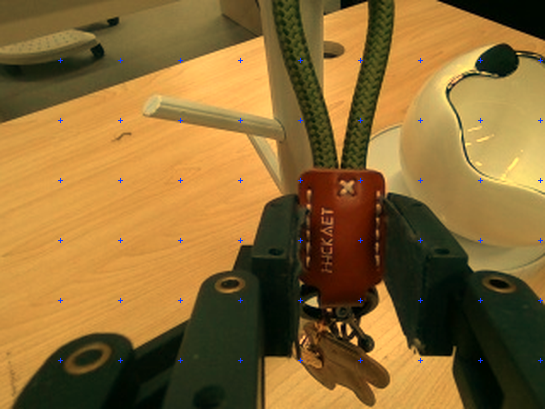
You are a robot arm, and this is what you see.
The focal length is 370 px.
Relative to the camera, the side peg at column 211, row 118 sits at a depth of 4.8 inches.
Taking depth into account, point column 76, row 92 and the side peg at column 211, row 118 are 64.4 inches apart.
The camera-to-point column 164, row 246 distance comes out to 11.0 inches.
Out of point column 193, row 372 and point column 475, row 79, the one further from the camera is point column 475, row 79.
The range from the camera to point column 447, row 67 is 8.7 inches.
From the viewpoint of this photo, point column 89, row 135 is 14.8 inches away.
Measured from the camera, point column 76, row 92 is 59.7 inches away.
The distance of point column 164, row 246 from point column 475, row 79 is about 9.4 inches.
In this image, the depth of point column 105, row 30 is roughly 74.8 inches.
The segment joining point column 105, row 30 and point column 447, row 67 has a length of 81.7 inches.
